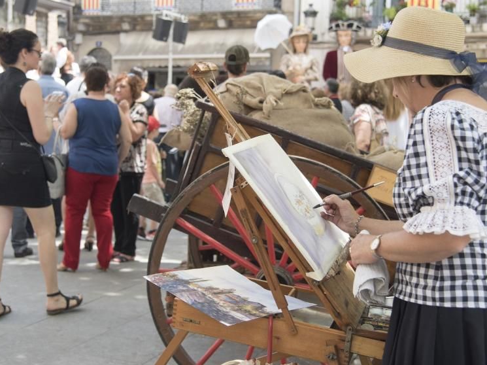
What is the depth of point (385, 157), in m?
3.988
